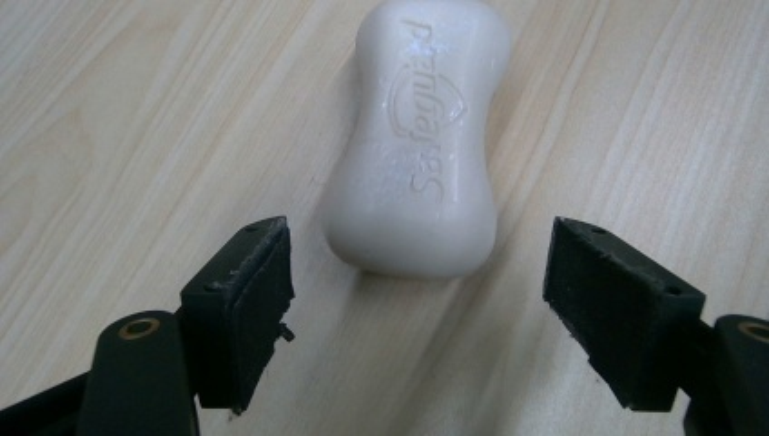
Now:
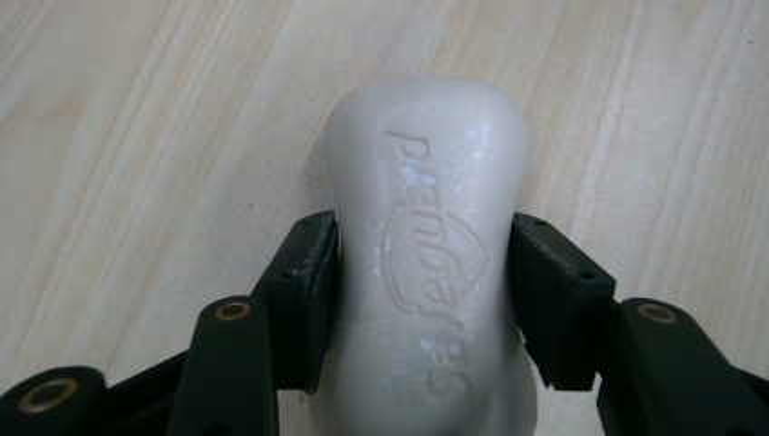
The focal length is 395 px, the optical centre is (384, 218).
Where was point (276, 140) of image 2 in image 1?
[320, 53]
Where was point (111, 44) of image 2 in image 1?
out of view
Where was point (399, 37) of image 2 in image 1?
out of view
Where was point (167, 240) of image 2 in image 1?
[230, 120]
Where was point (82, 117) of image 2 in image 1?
[177, 31]
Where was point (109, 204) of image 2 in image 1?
[190, 92]
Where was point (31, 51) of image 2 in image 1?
out of view
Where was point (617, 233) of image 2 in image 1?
[586, 134]
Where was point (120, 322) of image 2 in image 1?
[188, 176]
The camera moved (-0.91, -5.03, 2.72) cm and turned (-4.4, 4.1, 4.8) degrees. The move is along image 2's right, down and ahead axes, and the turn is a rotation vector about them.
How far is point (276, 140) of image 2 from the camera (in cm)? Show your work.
Same point in image 1: (320, 53)
Lens distortion: small
Corrected for the turn = (320, 53) rotated by (4.4, -4.1, -4.8) degrees = (272, 21)
Shift in y = 21 - 140 = -119 px
Pixels from centre = 21 - 218 = -197 px
Depth = (focal length * move down - pixels from centre * move ahead) / shift = (395 * (-5.03) - (-197) * 2.72) / (-119) = (-1986.85 - (-535.84)) / (-119) = -1451.01 / (-119) = 12.2 cm
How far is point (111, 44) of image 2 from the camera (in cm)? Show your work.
Same point in image 1: out of view, so can't triangulate
Depth by eye: about 12.8 cm
